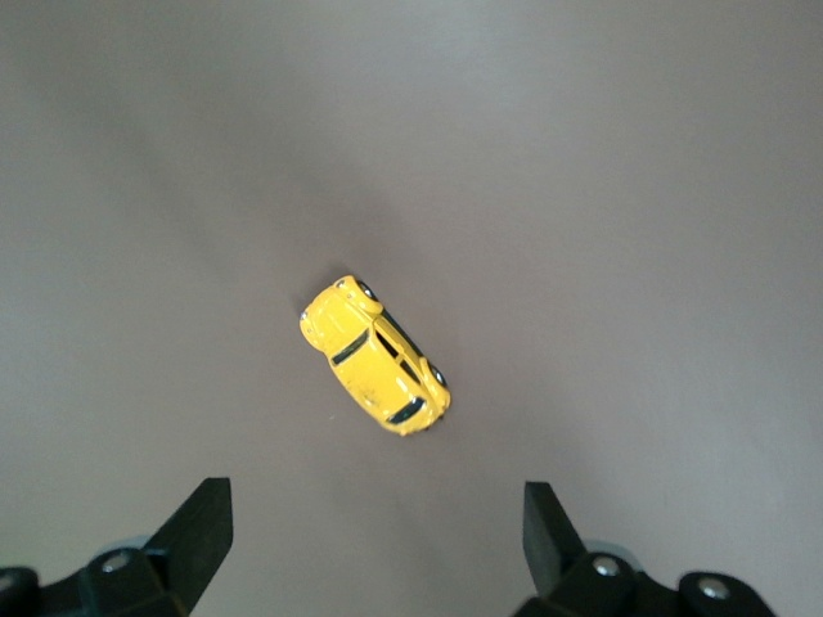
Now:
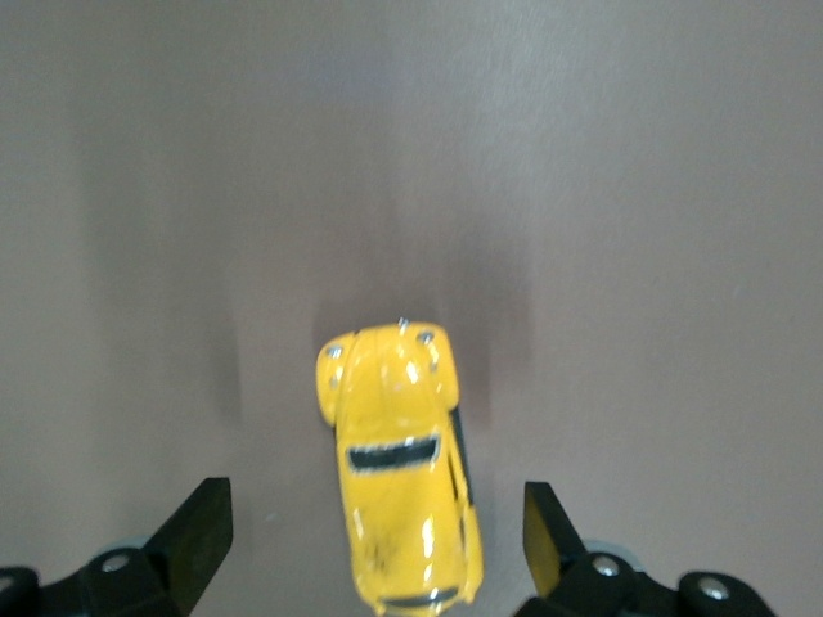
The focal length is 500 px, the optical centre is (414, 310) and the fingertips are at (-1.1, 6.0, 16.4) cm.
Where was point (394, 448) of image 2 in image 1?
[350, 345]
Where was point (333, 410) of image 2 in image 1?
[317, 343]
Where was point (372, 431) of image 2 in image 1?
[338, 343]
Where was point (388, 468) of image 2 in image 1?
[350, 355]
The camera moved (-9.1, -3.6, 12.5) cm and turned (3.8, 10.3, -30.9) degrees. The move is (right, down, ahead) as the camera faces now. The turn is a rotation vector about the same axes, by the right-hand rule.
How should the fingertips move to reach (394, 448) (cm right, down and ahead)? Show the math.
Same point in image 1: (350, 345)
Lens distortion: small
Corrected for the turn = (350, 345) rotated by (-3.8, -10.3, 30.9) degrees = (241, 315)
Shift in x = 241 - 394 = -153 px
Pixels from centre = 241 - 414 = -173 px
Depth = (focal length × move right - pixels from centre × move ahead) / shift = (500 × (-9.1) - (-173) × 12.5) / (-153) = (-4550 - (-2162.5)) / (-153) = -2387.5 / (-153) = 15.6 cm
Right of the camera = (x - centre x) × depth / focal length = (394 - 414) × 15.6 / 500 = -0.6 cm
Down from the camera = (y - centre y) × depth / focal length = (448 - 310) × 15.6 / 500 = 4.3 cm
From the fingertips = (right, down, depth) - fingertips = (-0.6, 4.3, 15.6) - (-1.1, 6.0, 16.4) = (0.5, -1.7, -0.8) cm
Would the fingertips close on that exact spot? maybe
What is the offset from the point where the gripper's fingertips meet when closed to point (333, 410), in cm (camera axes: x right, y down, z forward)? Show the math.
Same point in image 1: (317, 343)
Lens distortion: small
Corrected for the turn = (317, 343) rotated by (-3.8, -10.3, 30.9) degrees = (211, 295)
Shift in x = 211 - 333 = -122 px
Pixels from centre = 211 - 414 = -203 px
Depth = (focal length × move right - pixels from centre × move ahead) / shift = (500 × (-9.1) - (-203) × 12.5) / (-122) = (-4550 - (-2537.5)) / (-122) = -2012.5 / (-122) = 16.5 cm
Right of the camera = (x - centre x) × depth / focal length = (333 - 414) × 16.5 / 500 = -2.7 cm
Down from the camera = (y - centre y) × depth / focal length = (410 - 310) × 16.5 / 500 = 3.3 cm
From the fingertips = (right, down, depth) - fingertips = (-2.7, 3.3, 16.5) - (-1.1, 6.0, 16.4) = (-1.6, -2.7, 0.1) cm
Would the fingertips close on that exact spot? no
